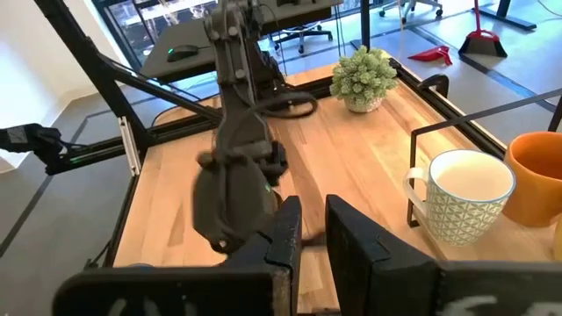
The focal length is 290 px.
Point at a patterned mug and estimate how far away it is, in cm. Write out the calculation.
Location: (469, 179)
Edges: (440, 154), (489, 228)
Size in pixels = √((489 − 440)² + (228 − 154)²) = 89 px
Actual size ≈ 10.0 cm
Depth = focal length × actual size ÷ size in pixels = 290 × 10.0 ÷ 89 = 32.6 cm
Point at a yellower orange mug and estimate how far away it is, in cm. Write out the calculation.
Location: (533, 154)
Edges: (532, 132), (532, 226)
Size in pixels = 226 − 132 = 94 px
Actual size ≈ 11.9 cm
Depth = focal length × actual size ÷ size in pixels = 290 × 11.9 ÷ 94 = 36.7 cm
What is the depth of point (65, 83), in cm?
315.0
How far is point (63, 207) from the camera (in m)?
2.021
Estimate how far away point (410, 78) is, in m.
0.749
